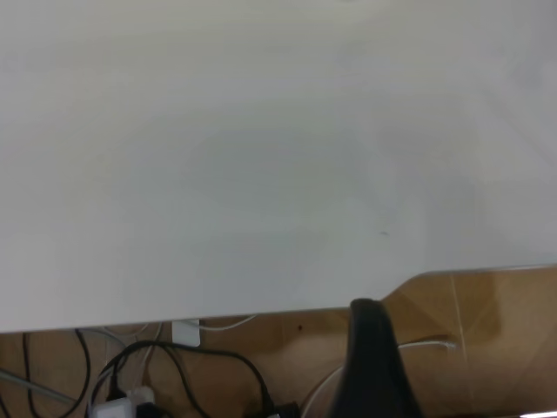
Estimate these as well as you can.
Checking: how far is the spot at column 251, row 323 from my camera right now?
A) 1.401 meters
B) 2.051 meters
A)
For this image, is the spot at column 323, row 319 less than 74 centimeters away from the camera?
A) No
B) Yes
A)
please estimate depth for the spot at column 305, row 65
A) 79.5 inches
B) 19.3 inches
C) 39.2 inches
B)
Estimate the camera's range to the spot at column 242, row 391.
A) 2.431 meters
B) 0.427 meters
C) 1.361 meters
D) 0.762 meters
C)
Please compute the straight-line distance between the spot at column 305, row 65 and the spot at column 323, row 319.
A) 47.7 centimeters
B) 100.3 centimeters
B)
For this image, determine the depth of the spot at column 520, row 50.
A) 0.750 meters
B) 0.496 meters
B)
